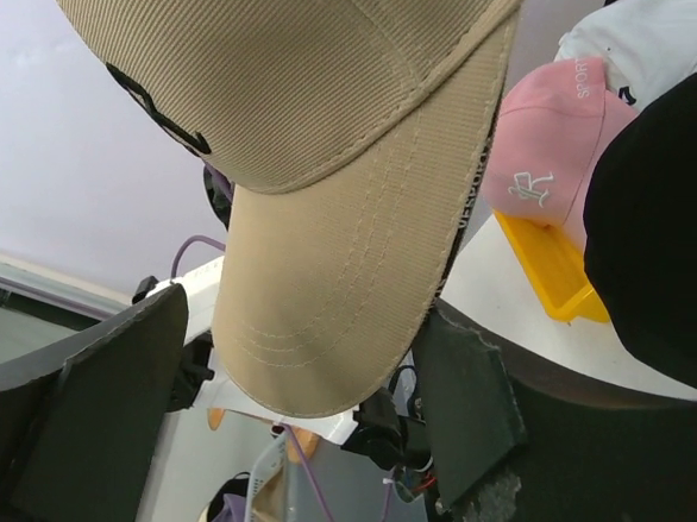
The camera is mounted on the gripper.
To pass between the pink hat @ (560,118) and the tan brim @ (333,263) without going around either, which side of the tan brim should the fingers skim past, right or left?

right

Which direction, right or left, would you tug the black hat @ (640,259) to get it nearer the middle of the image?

left

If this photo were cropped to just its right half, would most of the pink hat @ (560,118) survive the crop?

yes

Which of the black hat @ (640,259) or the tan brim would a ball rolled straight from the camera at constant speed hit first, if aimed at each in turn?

the tan brim

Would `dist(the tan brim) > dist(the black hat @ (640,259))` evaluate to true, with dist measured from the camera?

no

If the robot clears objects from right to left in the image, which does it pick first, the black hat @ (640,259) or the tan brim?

the black hat

